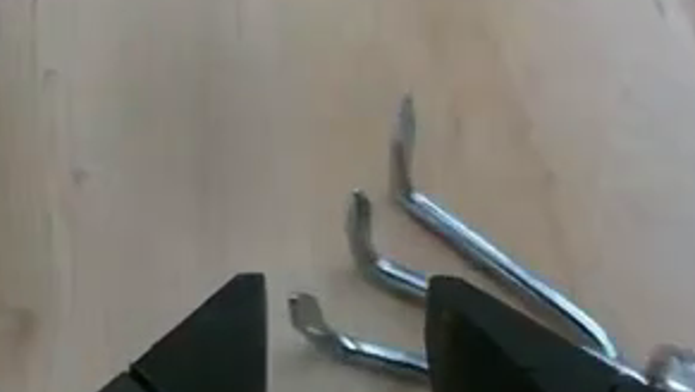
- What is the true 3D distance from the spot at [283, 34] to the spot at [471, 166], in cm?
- ~4.8 cm
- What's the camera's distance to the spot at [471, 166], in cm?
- Depth: 15.1 cm.
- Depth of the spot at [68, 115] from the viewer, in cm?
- The camera is 14.8 cm from the spot at [68, 115].
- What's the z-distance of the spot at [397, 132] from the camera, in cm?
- Its depth is about 15.3 cm.
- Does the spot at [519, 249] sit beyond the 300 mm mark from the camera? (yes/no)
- no
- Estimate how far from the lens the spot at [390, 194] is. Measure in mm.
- About 147 mm.
